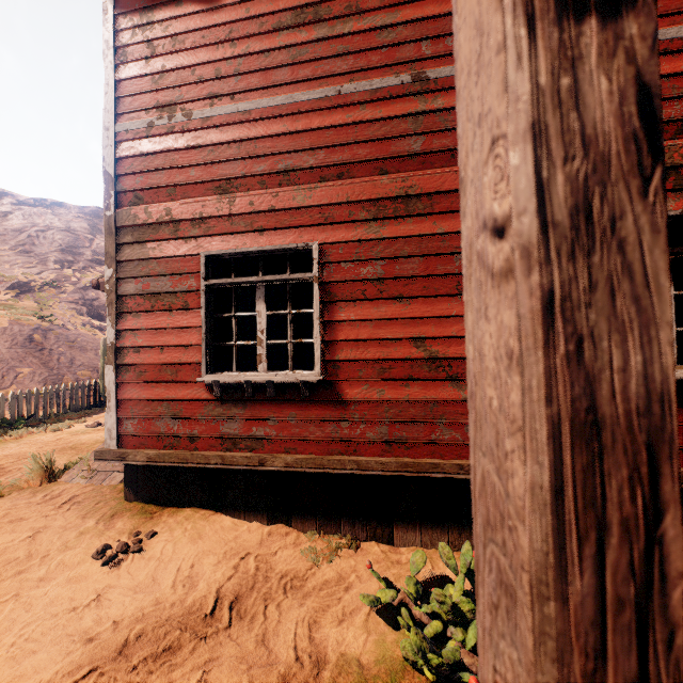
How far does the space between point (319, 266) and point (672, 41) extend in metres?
3.89

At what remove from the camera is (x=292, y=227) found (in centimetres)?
383

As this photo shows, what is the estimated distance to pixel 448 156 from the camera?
139 inches

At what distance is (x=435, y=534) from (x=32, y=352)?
1715 cm

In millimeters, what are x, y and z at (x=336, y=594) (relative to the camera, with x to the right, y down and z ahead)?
(-41, 2183, 2941)

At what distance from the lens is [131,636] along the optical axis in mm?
2543

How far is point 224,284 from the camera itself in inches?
156

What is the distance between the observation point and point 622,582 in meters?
0.31

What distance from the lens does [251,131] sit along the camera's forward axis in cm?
394

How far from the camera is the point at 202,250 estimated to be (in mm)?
4023

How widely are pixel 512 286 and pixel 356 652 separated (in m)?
3.00

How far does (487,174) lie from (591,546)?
38cm

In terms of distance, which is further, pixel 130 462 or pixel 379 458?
pixel 130 462

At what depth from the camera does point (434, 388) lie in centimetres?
350

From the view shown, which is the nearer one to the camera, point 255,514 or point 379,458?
point 379,458

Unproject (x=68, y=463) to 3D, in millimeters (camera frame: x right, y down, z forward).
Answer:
(-4435, 1988, 5555)

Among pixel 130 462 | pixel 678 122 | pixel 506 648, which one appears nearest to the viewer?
pixel 506 648

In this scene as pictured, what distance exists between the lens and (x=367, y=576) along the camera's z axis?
317 cm

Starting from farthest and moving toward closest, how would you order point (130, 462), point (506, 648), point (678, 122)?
point (130, 462) → point (678, 122) → point (506, 648)

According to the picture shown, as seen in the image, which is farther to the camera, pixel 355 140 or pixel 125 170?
pixel 125 170

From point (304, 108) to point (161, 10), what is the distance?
93.0 inches

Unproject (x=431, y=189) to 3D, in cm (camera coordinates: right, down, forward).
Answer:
(93, -157, 354)

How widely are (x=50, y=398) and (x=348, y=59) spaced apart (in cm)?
1176
